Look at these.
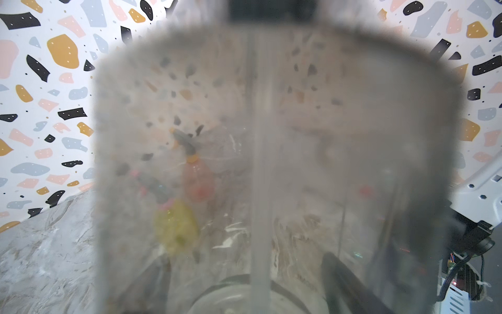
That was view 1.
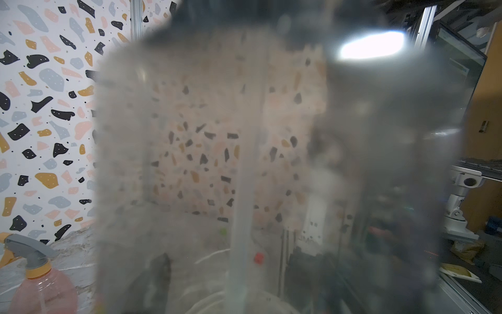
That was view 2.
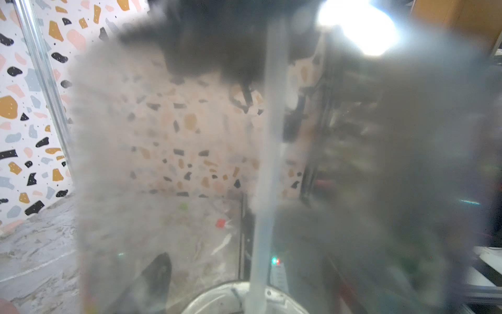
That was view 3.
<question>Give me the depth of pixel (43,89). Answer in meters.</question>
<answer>Close to 0.617 metres.</answer>
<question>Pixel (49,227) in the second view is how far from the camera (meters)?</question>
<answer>0.556 metres or so.</answer>
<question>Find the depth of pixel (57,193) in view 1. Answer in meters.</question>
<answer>Depth: 0.499 metres.</answer>
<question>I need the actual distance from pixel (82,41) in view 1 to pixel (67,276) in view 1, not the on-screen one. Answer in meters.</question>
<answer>~0.498 metres</answer>
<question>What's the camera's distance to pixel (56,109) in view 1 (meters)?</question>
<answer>Roughly 0.437 metres from the viewpoint.</answer>
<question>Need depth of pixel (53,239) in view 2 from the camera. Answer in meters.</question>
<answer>Depth: 0.570 metres.</answer>
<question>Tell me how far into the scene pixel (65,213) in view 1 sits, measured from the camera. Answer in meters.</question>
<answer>0.461 metres, roughly.</answer>
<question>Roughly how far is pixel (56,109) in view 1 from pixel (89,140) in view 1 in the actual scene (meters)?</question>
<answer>0.099 metres</answer>
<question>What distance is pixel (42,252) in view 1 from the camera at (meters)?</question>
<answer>It's about 0.387 metres away.</answer>
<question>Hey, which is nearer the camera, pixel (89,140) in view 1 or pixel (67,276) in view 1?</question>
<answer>Closer: pixel (67,276) in view 1</answer>
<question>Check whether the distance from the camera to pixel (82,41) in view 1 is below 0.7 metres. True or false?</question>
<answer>true</answer>
